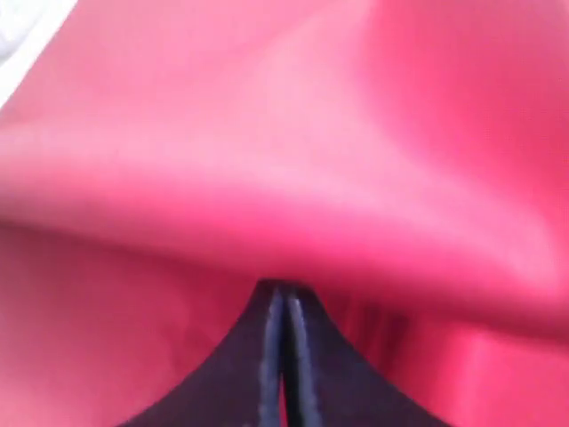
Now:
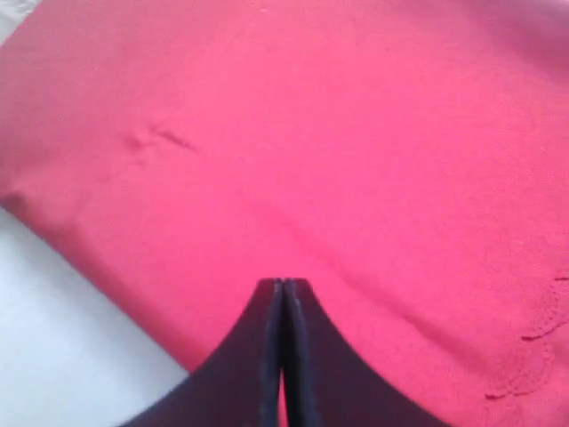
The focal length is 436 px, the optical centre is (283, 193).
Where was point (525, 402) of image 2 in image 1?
out of view
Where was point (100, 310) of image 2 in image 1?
out of view
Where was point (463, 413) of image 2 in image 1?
out of view
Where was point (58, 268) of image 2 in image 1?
out of view
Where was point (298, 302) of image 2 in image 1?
on the gripper
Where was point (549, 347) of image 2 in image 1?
out of view
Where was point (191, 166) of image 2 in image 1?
hidden
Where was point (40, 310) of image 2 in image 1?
out of view
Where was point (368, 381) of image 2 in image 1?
on the gripper
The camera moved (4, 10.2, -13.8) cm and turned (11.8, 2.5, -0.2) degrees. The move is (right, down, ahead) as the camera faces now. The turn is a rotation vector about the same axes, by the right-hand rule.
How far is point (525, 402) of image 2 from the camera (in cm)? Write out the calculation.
In image 1: out of view, so can't triangulate
Depth: about 21.9 cm
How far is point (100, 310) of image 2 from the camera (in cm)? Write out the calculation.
In image 1: out of view, so can't triangulate
Depth: about 26.9 cm
